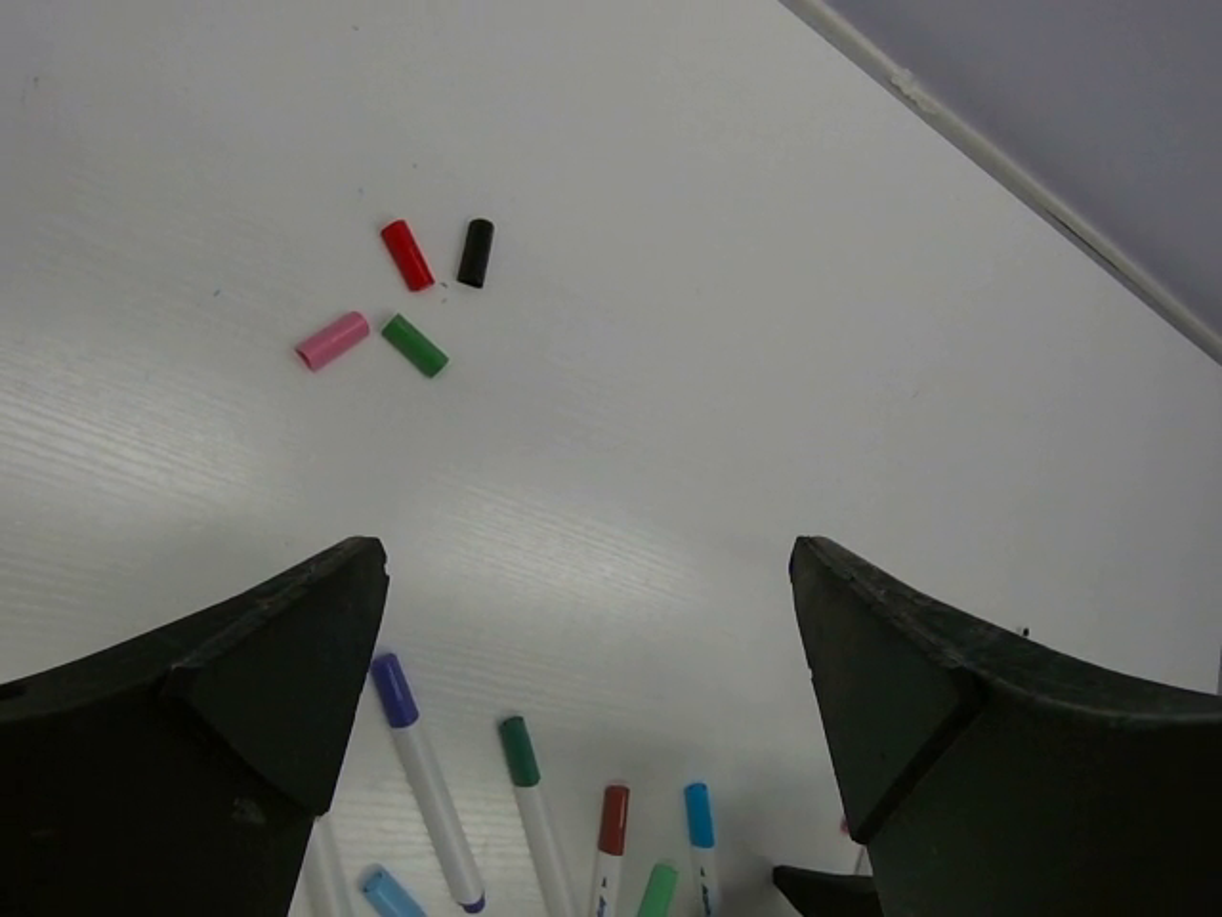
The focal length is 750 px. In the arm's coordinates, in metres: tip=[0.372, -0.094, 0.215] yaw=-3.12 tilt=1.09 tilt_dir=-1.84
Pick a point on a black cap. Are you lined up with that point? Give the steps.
Black cap: at (478, 251)
Where the gripper would land if it went straight down: (376, 558)
Offset right in the picture ≈ 0.039 m
Offset up in the picture ≈ 0.143 m
Picture right, in the arm's axes = (cos(yaw), sin(yaw)) = (cos(-3.12), sin(-3.12)) = (-1.000, -0.022)
Picture up, in the arm's axes = (-sin(yaw), cos(yaw)) = (0.022, -1.000)
Move = offset right × picture right + offset up × picture up = 0.039 × (-1.000, -0.022) + 0.143 × (0.022, -1.000) = (-0.036, -0.144) m
New position = tip + move = (0.372, -0.094) + (-0.036, -0.144) = (0.336, -0.238) m
Distance to move = √((-0.036)² + (-0.144)²) = 0.148 m
Lined up (within 0.02 m)? 0.148 ≥ 0.02, so no
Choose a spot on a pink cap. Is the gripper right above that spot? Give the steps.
Pink cap: at (329, 341)
Where the gripper would land if it went straight down: (376, 558)
Offset right in the picture ≈ -0.025 m
Offset up in the picture ≈ 0.092 m
Picture right, in the arm's axes = (cos(yaw), sin(yaw)) = (cos(-3.12), sin(-3.12)) = (-1.000, -0.022)
Picture up, in the arm's axes = (-sin(yaw), cos(yaw)) = (0.022, -1.000)
Move = offset right × picture right + offset up × picture up = -0.025 × (-1.000, -0.022) + 0.092 × (0.022, -1.000) = (0.027, -0.091) m
New position = tip + move = (0.372, -0.094) + (0.027, -0.091) = (0.399, -0.185) m
Distance to move = √(0.027² + (-0.091)²) = 0.095 m
Lined up (within 0.02 m)? 0.095 ≥ 0.02, so no
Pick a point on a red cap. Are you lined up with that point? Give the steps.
Red cap: at (405, 255)
Where the gripper would land if it went straight down: (376, 558)
Offset right in the picture ≈ 0.006 m
Offset up in the picture ≈ 0.135 m
Picture right, in the arm's axes = (cos(yaw), sin(yaw)) = (cos(-3.12), sin(-3.12)) = (-1.000, -0.022)
Picture up, in the arm's axes = (-sin(yaw), cos(yaw)) = (0.022, -1.000)
Move = offset right × picture right + offset up × picture up = 0.006 × (-1.000, -0.022) + 0.135 × (0.022, -1.000) = (-0.003, -0.135) m
New position = tip + move = (0.372, -0.094) + (-0.003, -0.135) = (0.369, -0.229) m
Distance to move = √((-0.003)² + (-0.135)²) = 0.135 m
Lined up (within 0.02 m)? 0.135 ≥ 0.02, so no
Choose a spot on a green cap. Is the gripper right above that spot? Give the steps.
Green cap: at (413, 346)
Where the gripper would land if it went straight down: (376, 558)
Offset right in the picture ≈ 0.011 m
Offset up in the picture ≈ 0.094 m
Picture right, in the arm's axes = (cos(yaw), sin(yaw)) = (cos(-3.12), sin(-3.12)) = (-1.000, -0.022)
Picture up, in the arm's axes = (-sin(yaw), cos(yaw)) = (0.022, -1.000)
Move = offset right × picture right + offset up × picture up = 0.011 × (-1.000, -0.022) + 0.094 × (0.022, -1.000) = (-0.009, -0.094) m
New position = tip + move = (0.372, -0.094) + (-0.009, -0.094) = (0.363, -0.188) m
Distance to move = √((-0.009)² + (-0.094)²) = 0.094 m
Lined up (within 0.02 m)? 0.094 ≥ 0.02, so no
